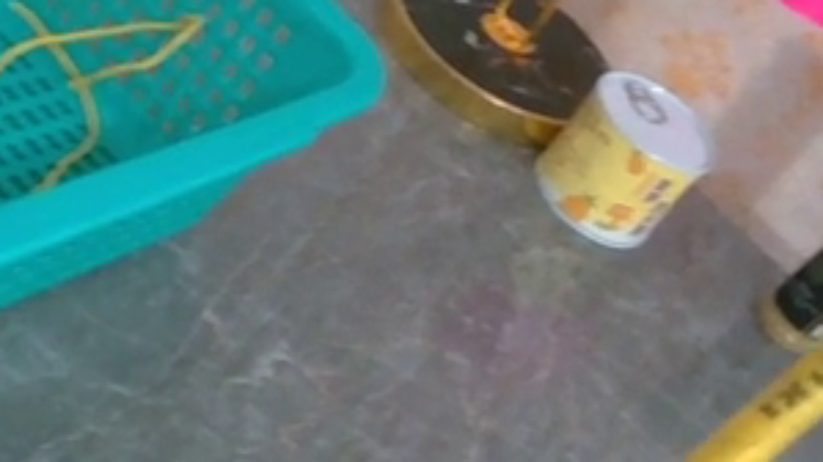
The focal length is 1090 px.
With the gripper camera view in mind, would the small can @ 631,149 be narrower than 90 mm? True or false?
Answer: True
Which side of the image should the small can @ 631,149 move toward to become horizontally centred?
Answer: left
